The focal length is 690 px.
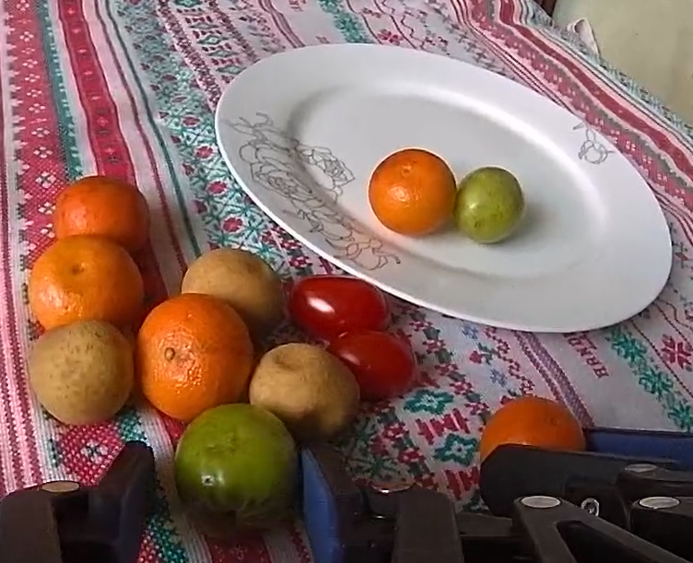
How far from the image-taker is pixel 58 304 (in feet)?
0.573

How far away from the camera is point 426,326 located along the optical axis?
22.6cm

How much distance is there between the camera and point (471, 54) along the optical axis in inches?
16.47

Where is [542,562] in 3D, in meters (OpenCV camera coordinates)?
(0.026, 0.035, 0.081)

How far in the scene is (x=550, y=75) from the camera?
42.2cm

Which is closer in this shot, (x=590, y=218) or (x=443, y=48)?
(x=590, y=218)

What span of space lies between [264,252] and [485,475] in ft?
0.359

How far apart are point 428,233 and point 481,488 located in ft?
0.370

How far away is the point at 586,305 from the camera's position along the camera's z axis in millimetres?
238

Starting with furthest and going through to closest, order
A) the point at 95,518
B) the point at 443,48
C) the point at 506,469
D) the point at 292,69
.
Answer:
the point at 443,48
the point at 292,69
the point at 506,469
the point at 95,518

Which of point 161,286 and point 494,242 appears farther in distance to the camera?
point 494,242

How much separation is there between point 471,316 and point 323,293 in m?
0.047

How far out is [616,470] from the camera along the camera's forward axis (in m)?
0.137

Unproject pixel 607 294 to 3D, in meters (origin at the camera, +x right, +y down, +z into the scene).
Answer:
(0.099, 0.004, 0.246)

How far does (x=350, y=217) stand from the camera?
25.2cm

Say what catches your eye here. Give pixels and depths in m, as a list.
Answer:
- green fruit (236, 461): 0.147 m
- white plate (581, 247): 0.277 m

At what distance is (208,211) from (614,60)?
385 mm

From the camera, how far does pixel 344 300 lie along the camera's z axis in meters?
0.208
